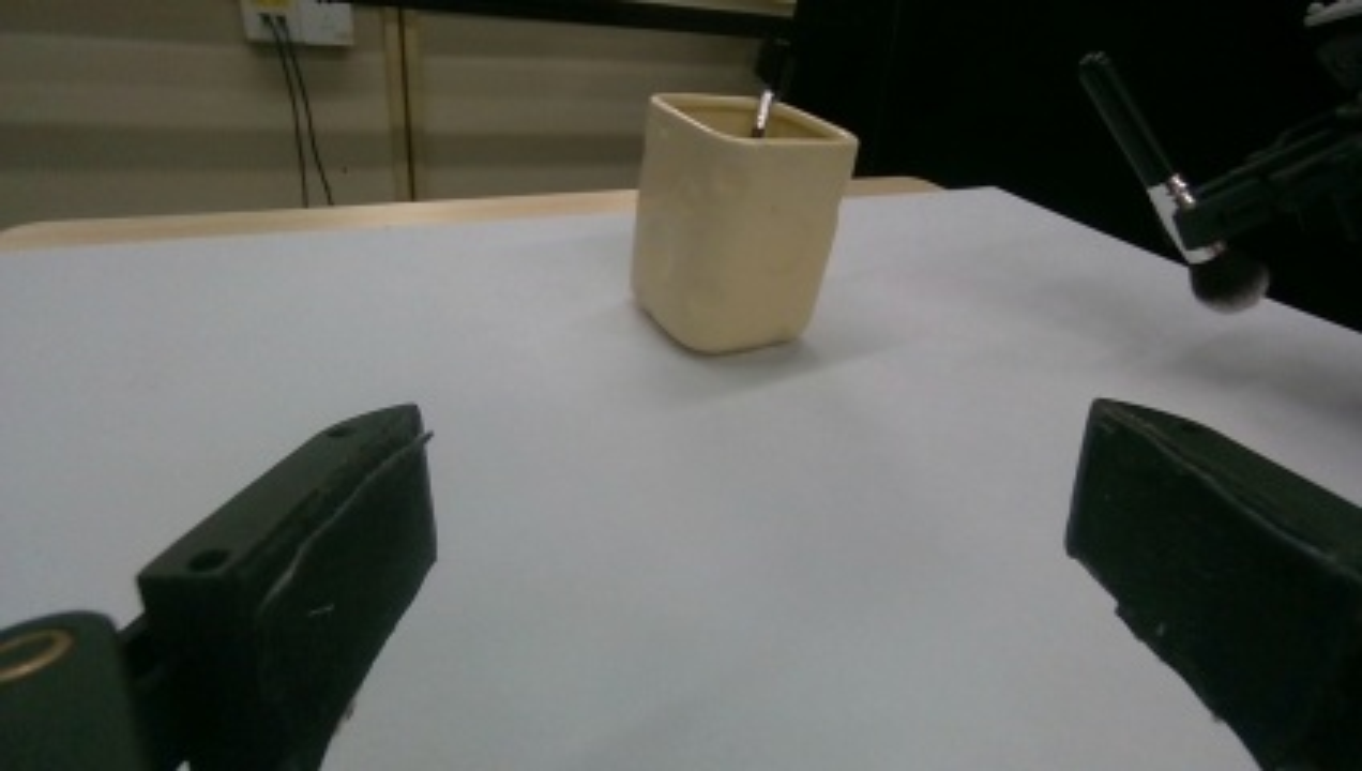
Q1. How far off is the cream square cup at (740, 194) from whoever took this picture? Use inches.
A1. 11.7

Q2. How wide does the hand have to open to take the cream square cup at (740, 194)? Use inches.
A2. 3.9

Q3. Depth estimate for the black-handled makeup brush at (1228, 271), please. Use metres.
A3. 0.375

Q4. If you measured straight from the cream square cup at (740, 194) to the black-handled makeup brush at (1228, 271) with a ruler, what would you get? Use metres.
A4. 0.283

